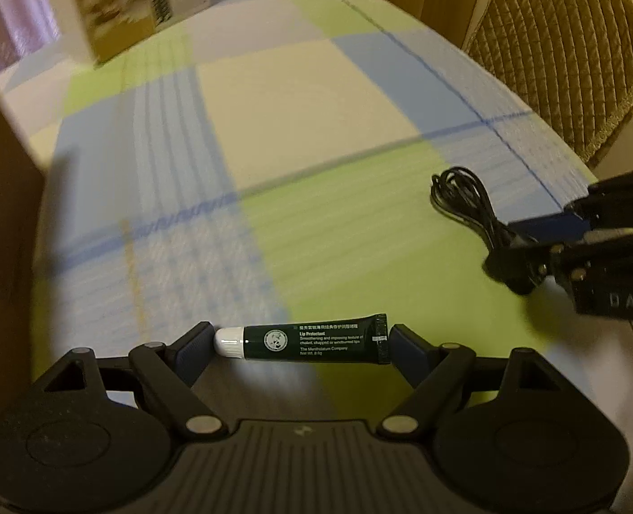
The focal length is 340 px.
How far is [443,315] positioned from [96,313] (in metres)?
0.195

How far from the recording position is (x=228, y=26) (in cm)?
31.4

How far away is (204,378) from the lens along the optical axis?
0.491 feet

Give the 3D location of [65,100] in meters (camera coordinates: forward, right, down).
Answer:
(0.254, -0.267, -0.166)

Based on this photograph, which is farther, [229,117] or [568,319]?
[229,117]

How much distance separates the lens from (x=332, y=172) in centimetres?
21.4

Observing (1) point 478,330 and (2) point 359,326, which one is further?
(1) point 478,330

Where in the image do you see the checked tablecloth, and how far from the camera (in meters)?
(309, 110), 0.243 meters

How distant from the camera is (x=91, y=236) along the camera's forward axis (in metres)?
0.183

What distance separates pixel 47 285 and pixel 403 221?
0.233 m

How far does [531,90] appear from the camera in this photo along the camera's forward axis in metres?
0.574

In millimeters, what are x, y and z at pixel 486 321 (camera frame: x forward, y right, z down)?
(170, 96, 37)

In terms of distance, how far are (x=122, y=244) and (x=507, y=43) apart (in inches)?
33.14

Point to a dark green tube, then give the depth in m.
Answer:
[309, 343], 0.134 m

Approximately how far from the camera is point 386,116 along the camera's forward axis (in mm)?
245

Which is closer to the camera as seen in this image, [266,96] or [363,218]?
[363,218]

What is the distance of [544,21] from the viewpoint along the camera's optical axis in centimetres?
45.0

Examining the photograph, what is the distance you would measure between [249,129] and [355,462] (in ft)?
0.747

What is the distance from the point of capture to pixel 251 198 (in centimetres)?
20.1
